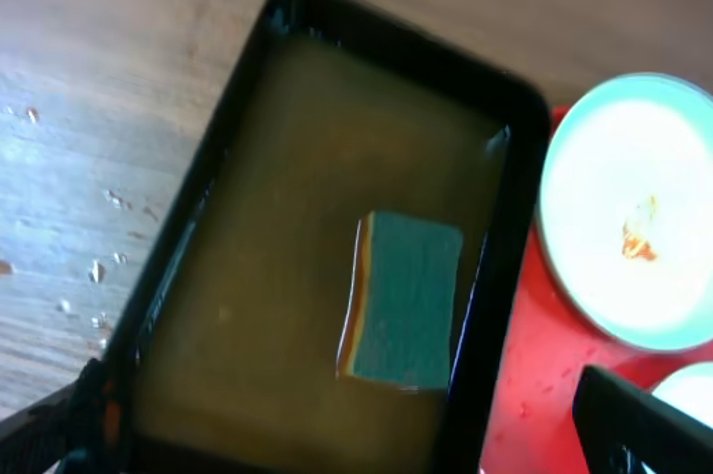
gripper tip distance to the sponge at 408,247 (m)	0.166
